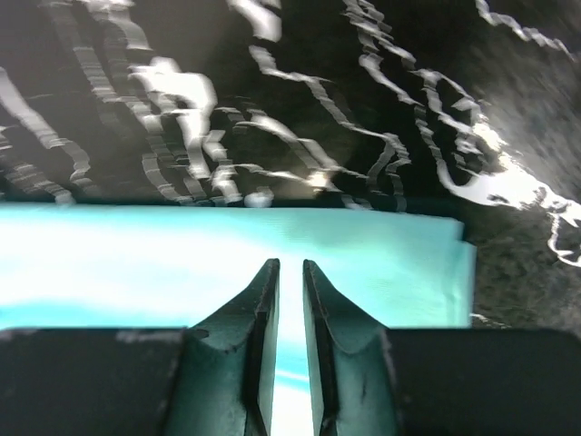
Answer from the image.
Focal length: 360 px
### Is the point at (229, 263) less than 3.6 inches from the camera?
no

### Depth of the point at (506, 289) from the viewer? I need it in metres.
~0.149 metres

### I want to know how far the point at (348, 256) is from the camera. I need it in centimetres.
~16.7 centimetres

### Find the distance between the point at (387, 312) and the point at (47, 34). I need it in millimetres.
~214 millimetres

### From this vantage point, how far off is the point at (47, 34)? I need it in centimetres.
~17.2 centimetres

